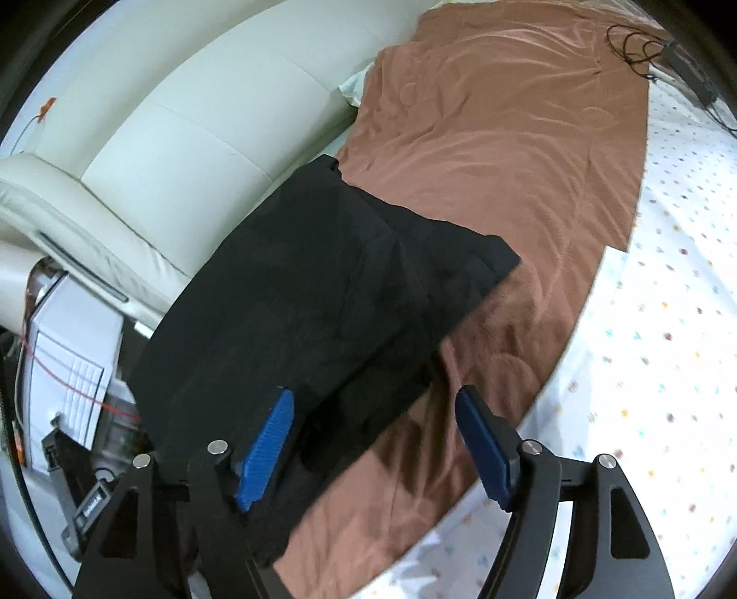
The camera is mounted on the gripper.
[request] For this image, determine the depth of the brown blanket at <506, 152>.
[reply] roughly 9.2 inches
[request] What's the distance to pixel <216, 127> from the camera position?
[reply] roughly 15.2 inches
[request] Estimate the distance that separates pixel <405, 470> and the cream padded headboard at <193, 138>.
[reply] roughly 23.3 inches
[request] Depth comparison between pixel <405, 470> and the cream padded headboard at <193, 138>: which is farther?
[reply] the cream padded headboard at <193, 138>
